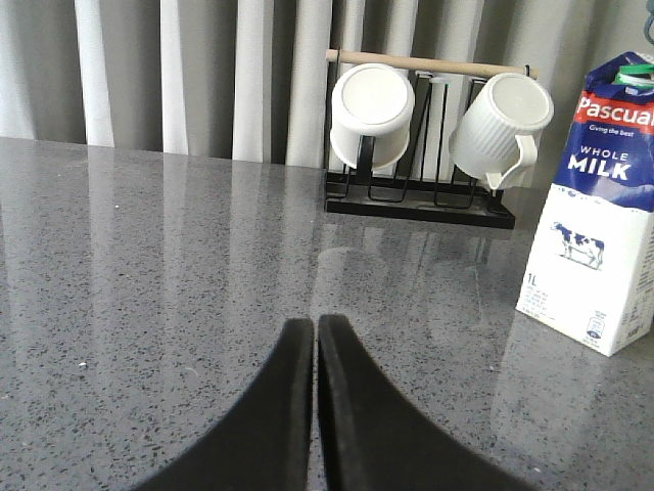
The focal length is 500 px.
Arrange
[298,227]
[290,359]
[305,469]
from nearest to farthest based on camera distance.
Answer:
[305,469] < [290,359] < [298,227]

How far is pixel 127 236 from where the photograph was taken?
0.475m

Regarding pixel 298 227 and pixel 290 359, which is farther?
pixel 298 227

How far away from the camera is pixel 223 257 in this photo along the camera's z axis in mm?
450

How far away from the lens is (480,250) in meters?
0.520

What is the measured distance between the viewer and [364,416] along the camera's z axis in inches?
2.87

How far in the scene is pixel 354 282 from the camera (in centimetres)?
42.5

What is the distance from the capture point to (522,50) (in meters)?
0.708

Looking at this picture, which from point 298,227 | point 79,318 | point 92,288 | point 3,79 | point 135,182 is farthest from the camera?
point 3,79

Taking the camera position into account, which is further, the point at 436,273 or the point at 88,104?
the point at 88,104

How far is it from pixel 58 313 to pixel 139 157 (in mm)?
436

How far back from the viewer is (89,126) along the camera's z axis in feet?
2.526

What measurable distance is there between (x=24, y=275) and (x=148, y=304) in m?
0.108

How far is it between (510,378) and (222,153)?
607mm

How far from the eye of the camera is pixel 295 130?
0.769 m

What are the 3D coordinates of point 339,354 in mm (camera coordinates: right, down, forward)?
(2, 25, 94)

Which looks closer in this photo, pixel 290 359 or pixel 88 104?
pixel 290 359

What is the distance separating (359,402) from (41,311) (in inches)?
13.27

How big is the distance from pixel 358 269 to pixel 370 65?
0.758 ft

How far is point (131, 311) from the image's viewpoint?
0.355 metres

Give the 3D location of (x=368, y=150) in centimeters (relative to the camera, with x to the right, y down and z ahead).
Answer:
(4.3, -7.7, 53.3)

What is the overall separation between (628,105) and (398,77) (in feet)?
0.836

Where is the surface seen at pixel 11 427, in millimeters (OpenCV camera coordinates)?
(-156, 101, 249)
